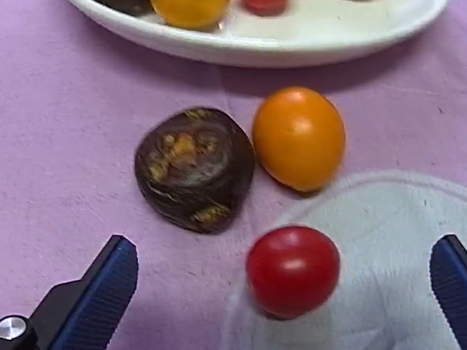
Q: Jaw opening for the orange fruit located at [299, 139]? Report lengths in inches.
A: About 1.5 inches.
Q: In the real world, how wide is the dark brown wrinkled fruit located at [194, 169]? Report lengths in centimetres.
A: About 4.3 centimetres.
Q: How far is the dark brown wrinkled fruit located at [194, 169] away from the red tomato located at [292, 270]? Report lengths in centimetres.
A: About 4.8 centimetres.
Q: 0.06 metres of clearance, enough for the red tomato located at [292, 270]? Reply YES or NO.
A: YES.
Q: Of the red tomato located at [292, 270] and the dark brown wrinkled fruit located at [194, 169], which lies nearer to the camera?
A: The red tomato.
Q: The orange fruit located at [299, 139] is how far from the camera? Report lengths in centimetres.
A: About 15.1 centimetres.
